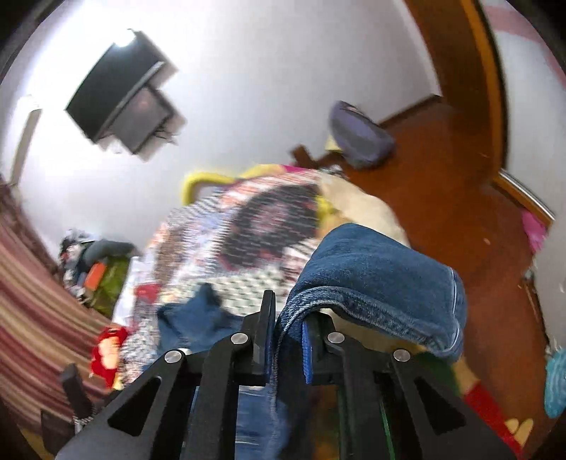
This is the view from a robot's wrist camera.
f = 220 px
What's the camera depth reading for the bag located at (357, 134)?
1.200 metres
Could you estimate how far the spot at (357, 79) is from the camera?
1.174 metres
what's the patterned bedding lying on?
the bed
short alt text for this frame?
Gripper holding denim in a bedroom
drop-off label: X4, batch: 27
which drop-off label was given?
The drop-off label is X4.
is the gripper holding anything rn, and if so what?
Yes, it's holding a piece of blue denim clothing.
